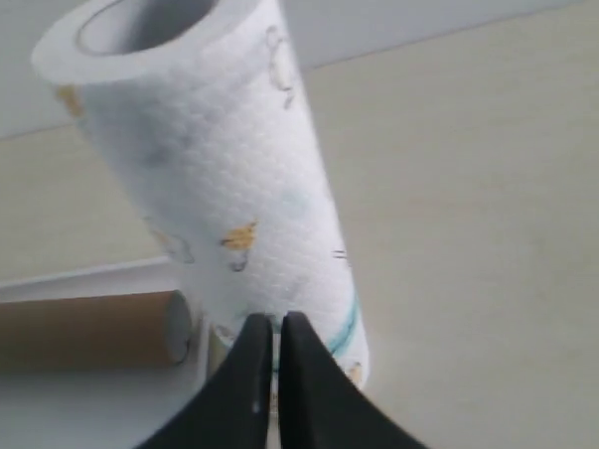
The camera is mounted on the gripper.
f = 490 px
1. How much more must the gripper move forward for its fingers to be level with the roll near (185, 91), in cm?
4 centimetres.
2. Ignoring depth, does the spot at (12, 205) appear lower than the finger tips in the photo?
No.
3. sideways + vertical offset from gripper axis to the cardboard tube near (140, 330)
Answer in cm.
9 centimetres left, 11 centimetres down.
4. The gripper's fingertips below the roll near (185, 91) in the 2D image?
Yes.
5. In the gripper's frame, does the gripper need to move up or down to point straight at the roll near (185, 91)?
Up.
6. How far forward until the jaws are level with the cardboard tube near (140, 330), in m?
0.18 metres.
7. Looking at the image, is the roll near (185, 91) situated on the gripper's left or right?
Left.
